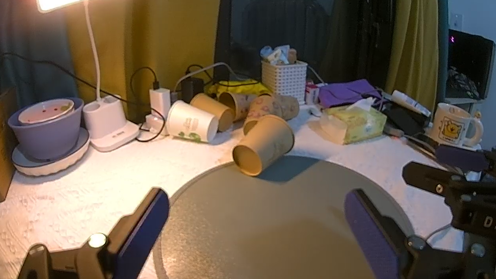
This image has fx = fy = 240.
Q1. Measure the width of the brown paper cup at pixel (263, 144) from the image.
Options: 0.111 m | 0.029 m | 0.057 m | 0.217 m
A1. 0.057 m

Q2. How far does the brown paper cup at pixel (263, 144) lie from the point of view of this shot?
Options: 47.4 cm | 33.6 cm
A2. 33.6 cm

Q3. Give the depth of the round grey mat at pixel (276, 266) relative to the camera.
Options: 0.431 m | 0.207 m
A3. 0.207 m

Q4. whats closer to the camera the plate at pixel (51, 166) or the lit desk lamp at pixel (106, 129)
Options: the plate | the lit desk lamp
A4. the plate

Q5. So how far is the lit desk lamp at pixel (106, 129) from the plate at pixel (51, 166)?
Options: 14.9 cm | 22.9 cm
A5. 14.9 cm

